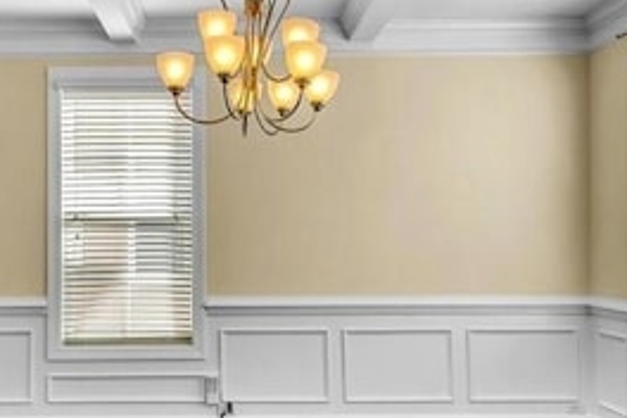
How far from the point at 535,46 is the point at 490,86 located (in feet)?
1.29

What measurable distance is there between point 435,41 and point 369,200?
113 centimetres

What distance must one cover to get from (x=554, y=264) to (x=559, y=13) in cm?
163

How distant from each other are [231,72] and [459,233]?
2819mm

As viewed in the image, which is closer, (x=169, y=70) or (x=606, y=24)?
(x=169, y=70)

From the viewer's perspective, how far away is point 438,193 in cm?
549

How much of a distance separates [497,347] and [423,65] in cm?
194

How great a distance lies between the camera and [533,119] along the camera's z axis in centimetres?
559

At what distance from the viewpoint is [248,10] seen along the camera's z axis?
3.23 meters

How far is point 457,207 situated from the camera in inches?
217

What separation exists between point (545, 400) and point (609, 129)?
5.93 feet

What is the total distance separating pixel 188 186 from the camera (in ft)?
17.4

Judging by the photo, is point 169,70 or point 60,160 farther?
point 60,160

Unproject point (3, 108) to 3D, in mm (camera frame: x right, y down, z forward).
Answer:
(-2040, -664, 5139)

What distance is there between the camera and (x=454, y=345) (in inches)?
215

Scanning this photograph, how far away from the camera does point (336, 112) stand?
17.9 ft

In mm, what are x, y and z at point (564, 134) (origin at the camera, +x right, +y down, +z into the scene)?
(1643, -490, 5616)

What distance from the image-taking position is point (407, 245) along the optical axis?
215 inches

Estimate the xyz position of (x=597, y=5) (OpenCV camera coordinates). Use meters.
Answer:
(1.73, -1.25, 5.28)

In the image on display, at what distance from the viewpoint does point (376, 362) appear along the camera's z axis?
212 inches
